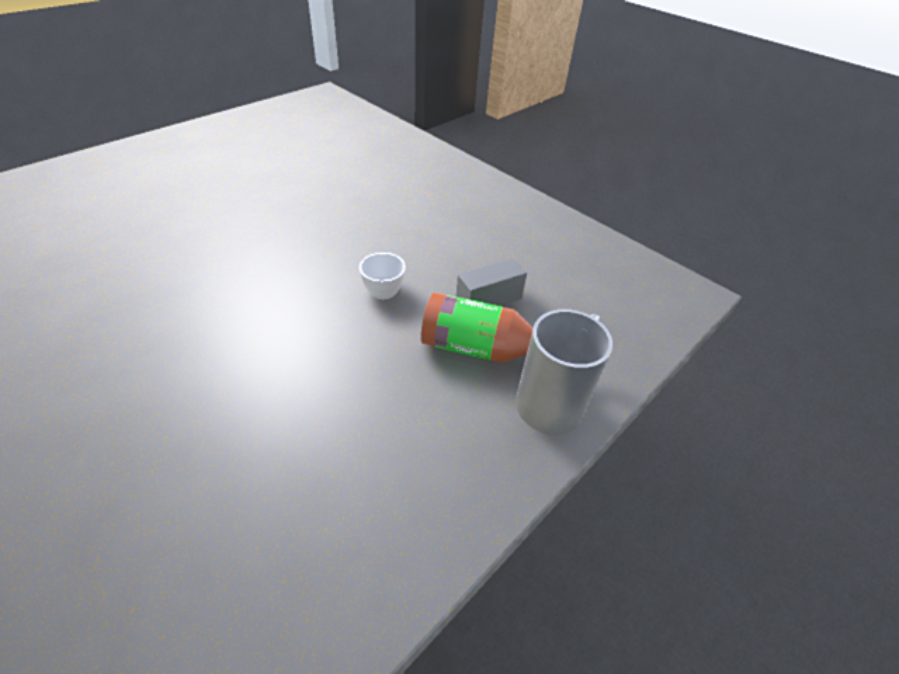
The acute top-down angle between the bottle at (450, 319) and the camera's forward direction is 78 degrees.
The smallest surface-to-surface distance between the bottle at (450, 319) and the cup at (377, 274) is 5.2 centimetres.
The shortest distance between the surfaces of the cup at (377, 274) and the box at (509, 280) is 6.2 centimetres.
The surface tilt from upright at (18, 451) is 90 degrees.
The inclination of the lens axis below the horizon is 47 degrees.
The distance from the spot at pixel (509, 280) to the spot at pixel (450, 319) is 10.5 centimetres.
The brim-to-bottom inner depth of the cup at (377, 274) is 3.0 centimetres.
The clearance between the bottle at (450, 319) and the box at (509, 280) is 1.5 centimetres.
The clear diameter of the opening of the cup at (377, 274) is 4.9 centimetres.
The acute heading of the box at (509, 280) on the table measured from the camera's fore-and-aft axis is 59 degrees.
